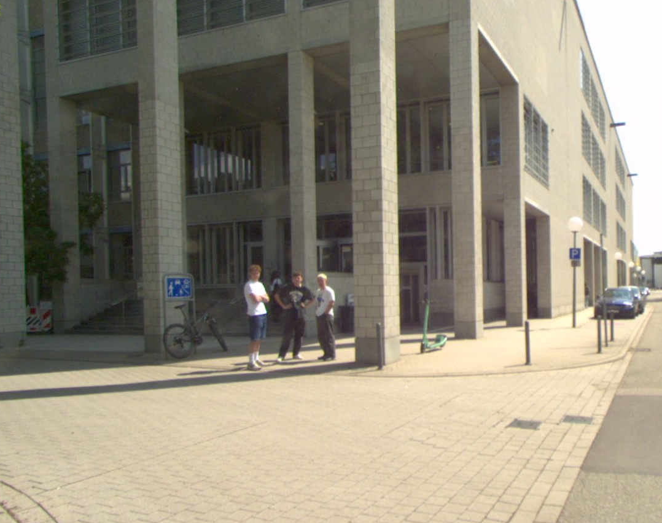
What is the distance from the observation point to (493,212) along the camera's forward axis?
25.7 m

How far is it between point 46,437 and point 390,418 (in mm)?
3713

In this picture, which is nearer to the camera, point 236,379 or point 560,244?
point 236,379

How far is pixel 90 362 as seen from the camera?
13.7 metres

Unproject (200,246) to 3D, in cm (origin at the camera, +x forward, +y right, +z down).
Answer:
(2852, -555, -61)

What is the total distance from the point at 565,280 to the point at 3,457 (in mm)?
26626

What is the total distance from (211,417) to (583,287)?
3106 centimetres

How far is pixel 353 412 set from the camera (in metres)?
7.54

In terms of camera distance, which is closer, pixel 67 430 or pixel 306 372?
pixel 67 430

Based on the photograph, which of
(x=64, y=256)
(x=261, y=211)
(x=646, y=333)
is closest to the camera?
(x=646, y=333)

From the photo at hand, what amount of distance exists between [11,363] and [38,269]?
10.0 m

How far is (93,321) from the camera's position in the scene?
24.6 m

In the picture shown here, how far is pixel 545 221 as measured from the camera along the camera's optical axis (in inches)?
956

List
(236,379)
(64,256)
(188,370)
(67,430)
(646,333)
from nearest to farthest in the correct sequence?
(67,430) → (236,379) → (188,370) → (646,333) → (64,256)

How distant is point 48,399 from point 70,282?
16.1m

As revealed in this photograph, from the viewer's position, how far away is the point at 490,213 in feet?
75.9

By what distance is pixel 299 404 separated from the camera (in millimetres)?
8126

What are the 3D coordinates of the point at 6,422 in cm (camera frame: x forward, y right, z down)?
(768, -367, 195)

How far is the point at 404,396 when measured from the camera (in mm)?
8354

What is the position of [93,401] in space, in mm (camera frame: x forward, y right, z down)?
(8893, -3187, 2028)

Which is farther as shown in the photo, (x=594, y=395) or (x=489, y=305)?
(x=489, y=305)

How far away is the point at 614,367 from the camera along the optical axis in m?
10.4

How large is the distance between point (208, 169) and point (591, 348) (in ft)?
65.8
